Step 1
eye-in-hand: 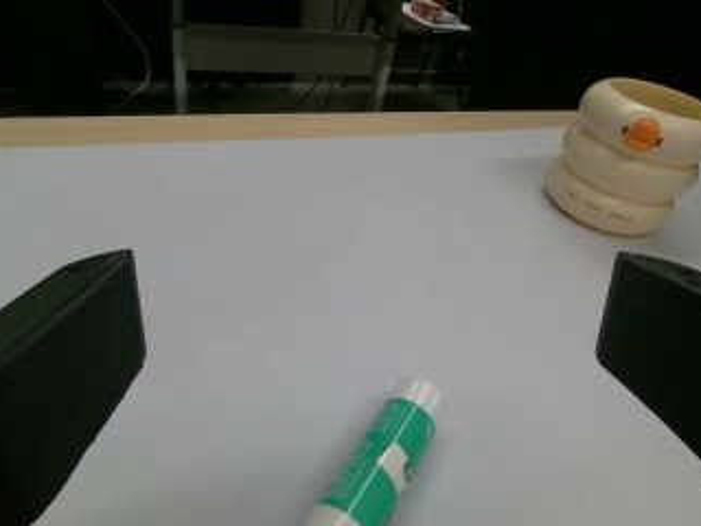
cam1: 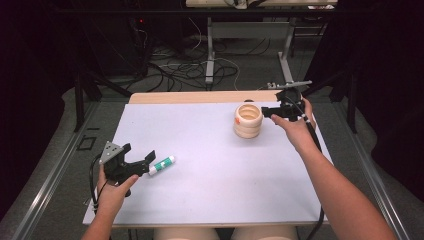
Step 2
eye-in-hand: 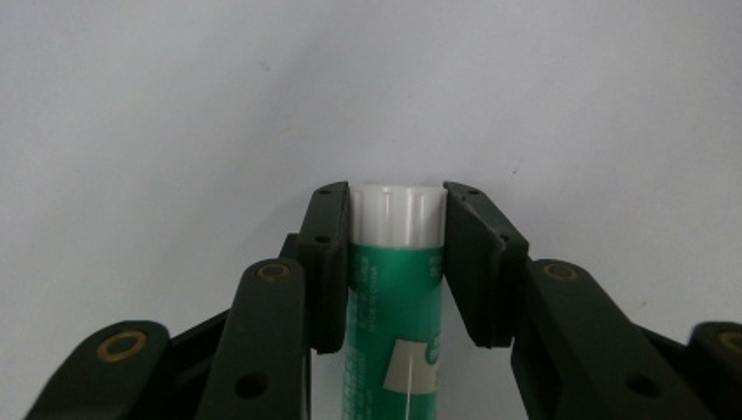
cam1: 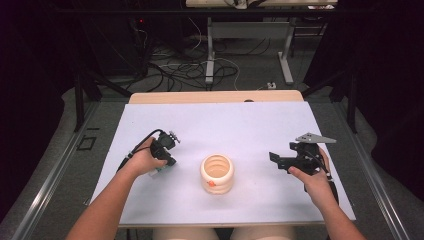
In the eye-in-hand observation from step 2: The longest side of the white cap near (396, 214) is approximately 0.8 inches.
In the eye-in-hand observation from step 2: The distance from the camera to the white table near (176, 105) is 4.5 inches.
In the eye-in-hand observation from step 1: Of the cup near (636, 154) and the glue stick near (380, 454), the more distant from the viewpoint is the cup.
